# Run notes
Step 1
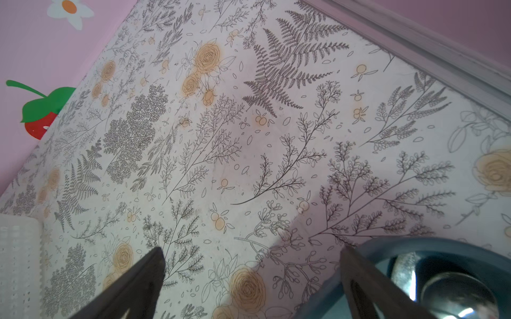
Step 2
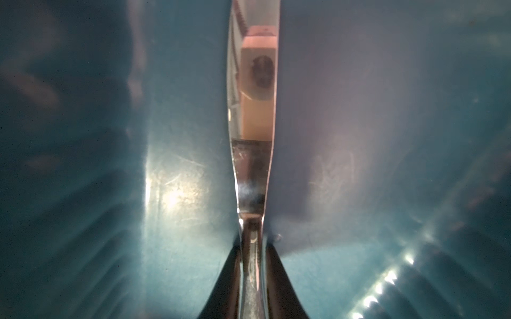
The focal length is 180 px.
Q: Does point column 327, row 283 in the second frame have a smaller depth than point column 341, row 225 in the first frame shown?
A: Yes.
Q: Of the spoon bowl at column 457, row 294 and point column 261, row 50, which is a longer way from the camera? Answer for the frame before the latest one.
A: Point column 261, row 50.
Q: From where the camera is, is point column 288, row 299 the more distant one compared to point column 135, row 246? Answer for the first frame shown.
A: No.
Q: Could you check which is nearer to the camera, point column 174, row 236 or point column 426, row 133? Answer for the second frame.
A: Point column 426, row 133.
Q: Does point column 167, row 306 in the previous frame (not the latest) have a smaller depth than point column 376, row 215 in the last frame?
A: No.
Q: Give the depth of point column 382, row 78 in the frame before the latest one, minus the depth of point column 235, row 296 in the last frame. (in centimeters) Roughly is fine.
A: 9 centimeters.
